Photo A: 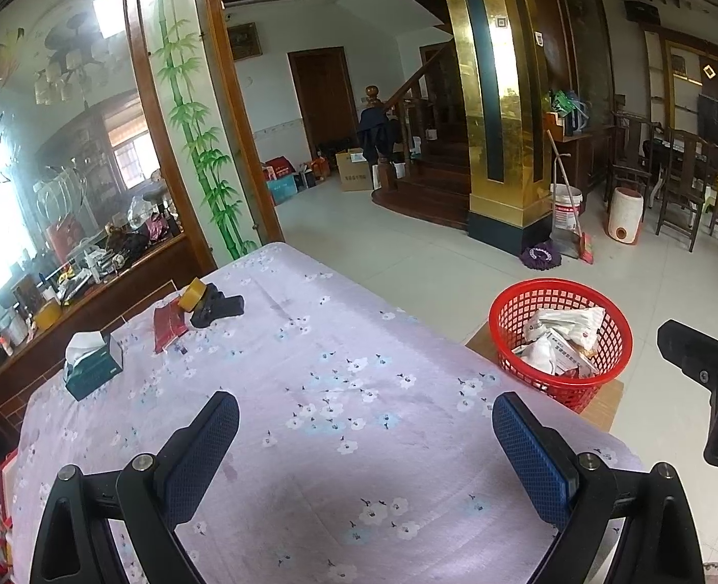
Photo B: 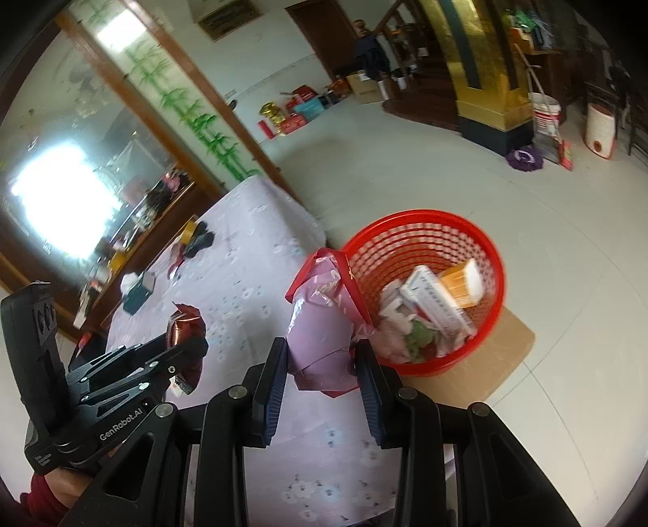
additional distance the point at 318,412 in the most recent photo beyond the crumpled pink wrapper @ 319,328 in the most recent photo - 0.13 meters
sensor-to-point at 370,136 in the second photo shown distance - 2.13 meters
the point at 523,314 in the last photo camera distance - 0.77 meters
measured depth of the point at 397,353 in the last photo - 0.29 meters
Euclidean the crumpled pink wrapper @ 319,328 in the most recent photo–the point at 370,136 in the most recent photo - 2.53 meters
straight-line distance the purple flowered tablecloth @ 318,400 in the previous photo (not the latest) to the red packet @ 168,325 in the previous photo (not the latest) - 0.39 meters
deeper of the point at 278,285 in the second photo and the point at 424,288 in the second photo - the point at 278,285 in the second photo
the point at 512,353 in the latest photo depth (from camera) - 0.29 meters
